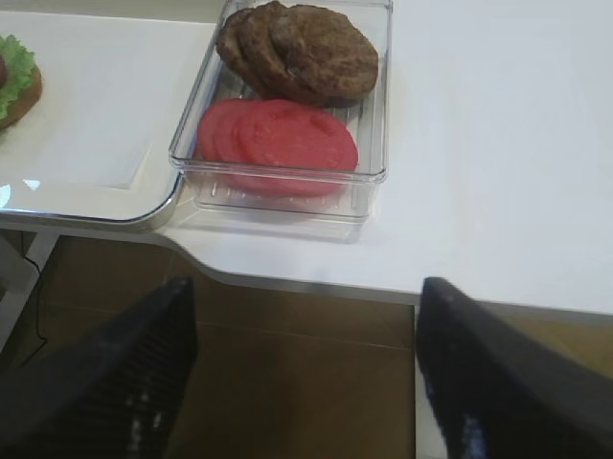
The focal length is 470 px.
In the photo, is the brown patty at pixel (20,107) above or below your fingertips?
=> above
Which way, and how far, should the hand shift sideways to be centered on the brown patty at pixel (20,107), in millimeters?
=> left 219
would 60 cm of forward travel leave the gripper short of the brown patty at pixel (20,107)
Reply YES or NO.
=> NO
